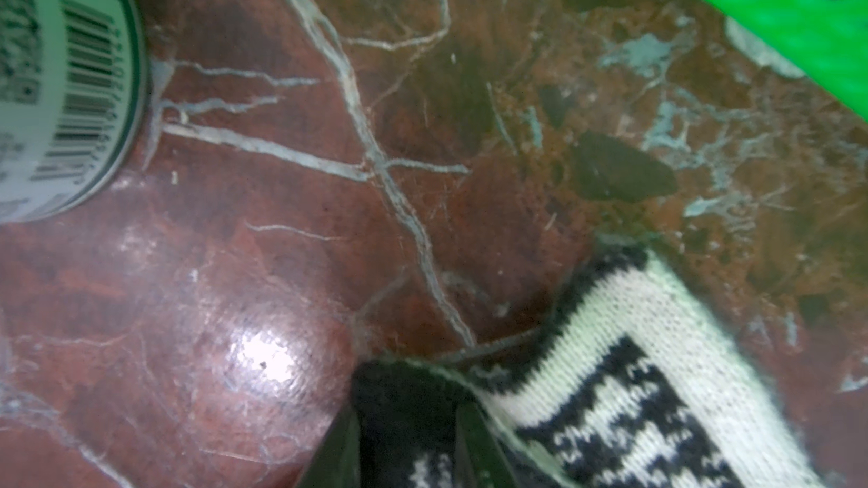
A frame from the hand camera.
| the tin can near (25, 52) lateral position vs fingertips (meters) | left by 0.06 |
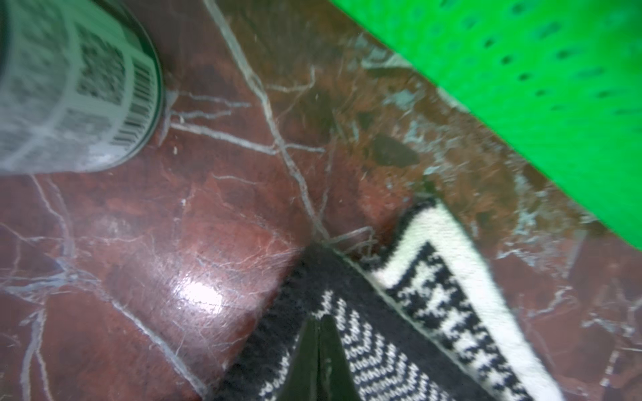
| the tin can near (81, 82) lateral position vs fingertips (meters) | left by 0.07 |
